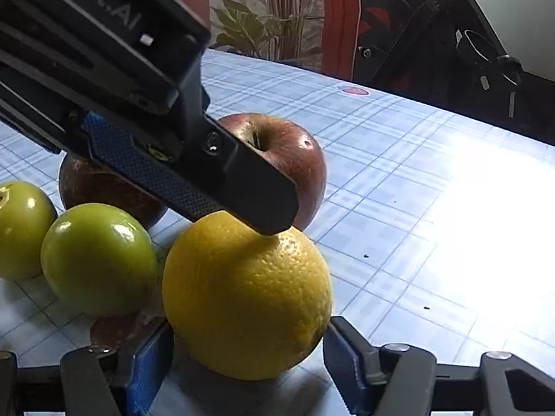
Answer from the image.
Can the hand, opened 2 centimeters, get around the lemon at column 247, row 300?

No.

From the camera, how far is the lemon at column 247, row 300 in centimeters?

12.1

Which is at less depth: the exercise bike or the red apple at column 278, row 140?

red apple

